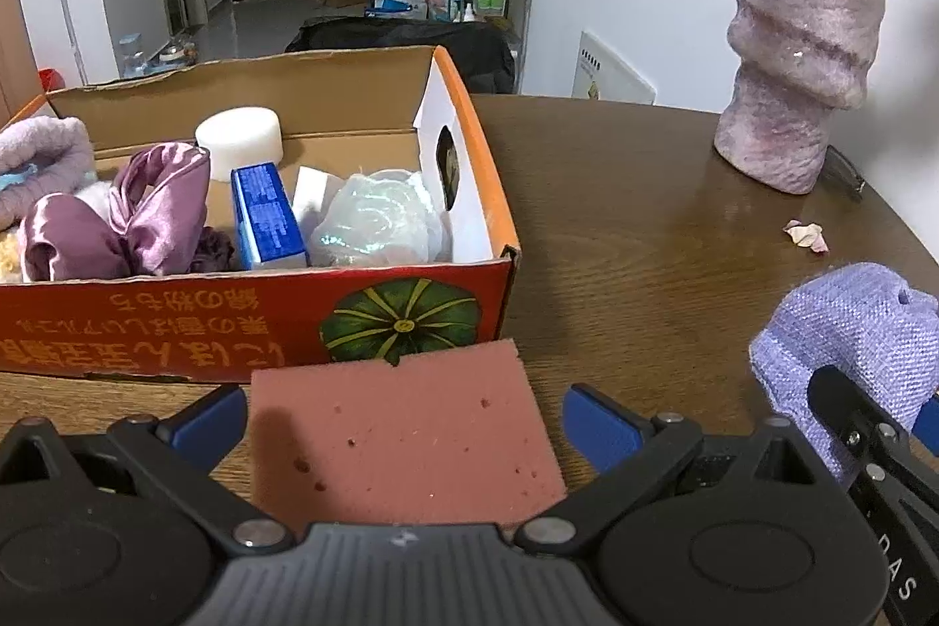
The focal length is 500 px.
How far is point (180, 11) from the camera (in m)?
2.958
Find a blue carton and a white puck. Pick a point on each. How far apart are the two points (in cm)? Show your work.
Blue carton: at (267, 215), depth ~ 20.0 cm
White puck: at (241, 138), depth ~ 30.6 cm
Offset across the image ~ 8.1 cm
Depth offset = 30.6 - 20.0 = 10.6 cm
Total distance = sqrt(offset across the image**2 + depth offset**2) = sqrt(8.1**2 + 10.6**2) = 13.3 cm
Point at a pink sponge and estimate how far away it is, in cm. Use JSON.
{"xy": [403, 440], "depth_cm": 15.2}
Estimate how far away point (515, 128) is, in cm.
37.8
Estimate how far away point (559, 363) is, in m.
0.213
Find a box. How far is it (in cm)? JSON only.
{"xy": [197, 327], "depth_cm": 17.2}
